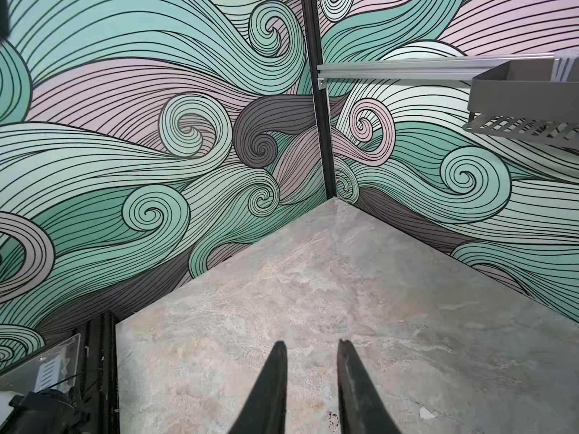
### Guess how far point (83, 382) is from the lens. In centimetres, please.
About 52.9 cm.

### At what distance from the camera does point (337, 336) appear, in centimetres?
About 47.8 cm.

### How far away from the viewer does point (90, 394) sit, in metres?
About 0.501 m.

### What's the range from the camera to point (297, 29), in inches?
About 25.8 in.

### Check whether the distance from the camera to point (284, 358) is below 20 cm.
Yes.

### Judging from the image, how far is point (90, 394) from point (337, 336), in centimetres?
About 47.6 cm.

